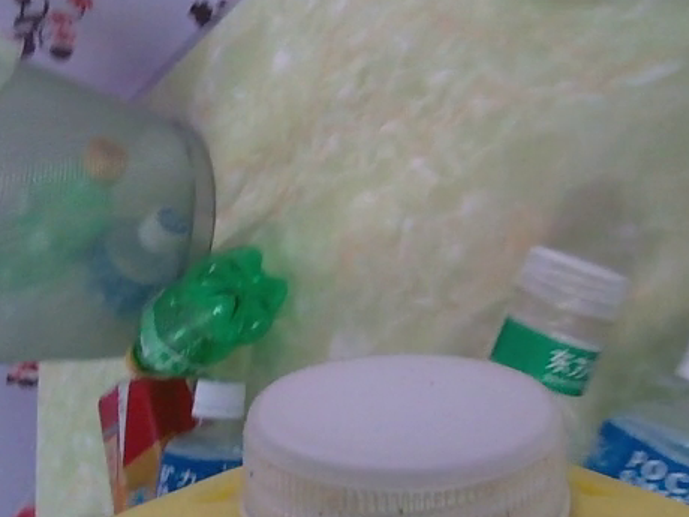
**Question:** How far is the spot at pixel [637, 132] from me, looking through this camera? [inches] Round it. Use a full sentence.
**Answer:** The spot at pixel [637, 132] is at a depth of 9 inches.

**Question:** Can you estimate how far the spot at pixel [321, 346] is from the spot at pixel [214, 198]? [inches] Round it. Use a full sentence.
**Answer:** The direct distance between the spot at pixel [214, 198] and the spot at pixel [321, 346] works out to 7 inches.

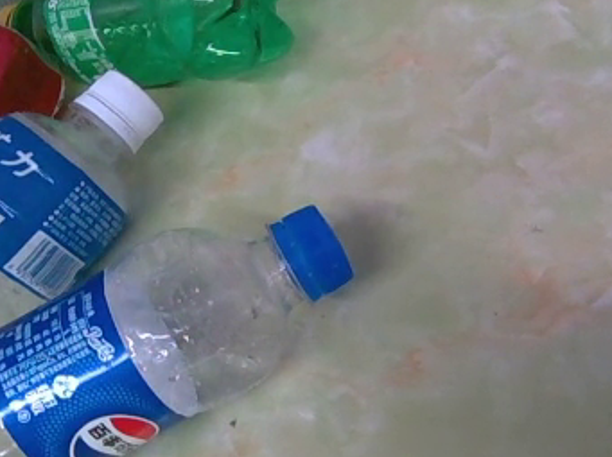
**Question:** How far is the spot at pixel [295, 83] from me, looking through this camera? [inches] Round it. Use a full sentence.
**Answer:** The spot at pixel [295, 83] is at a depth of 13 inches.

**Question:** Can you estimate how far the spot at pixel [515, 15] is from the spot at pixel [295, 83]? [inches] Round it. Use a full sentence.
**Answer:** The direct distance between the spot at pixel [295, 83] and the spot at pixel [515, 15] works out to 4 inches.

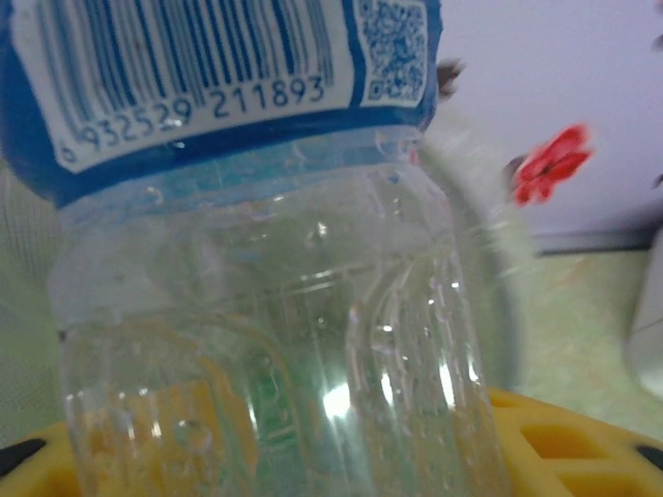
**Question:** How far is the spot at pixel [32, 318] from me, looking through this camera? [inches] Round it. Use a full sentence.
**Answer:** The spot at pixel [32, 318] is at a depth of 9 inches.

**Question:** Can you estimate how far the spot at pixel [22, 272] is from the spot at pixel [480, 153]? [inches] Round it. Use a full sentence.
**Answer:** The direct distance between the spot at pixel [480, 153] and the spot at pixel [22, 272] works out to 10 inches.

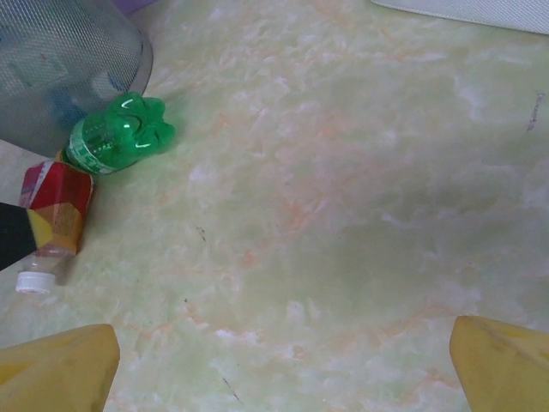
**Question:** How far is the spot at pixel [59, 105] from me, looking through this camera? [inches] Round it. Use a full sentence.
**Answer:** The spot at pixel [59, 105] is at a depth of 14 inches.

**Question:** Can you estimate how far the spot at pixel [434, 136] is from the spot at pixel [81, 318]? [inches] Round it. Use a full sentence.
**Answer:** The direct distance between the spot at pixel [81, 318] and the spot at pixel [434, 136] works out to 14 inches.

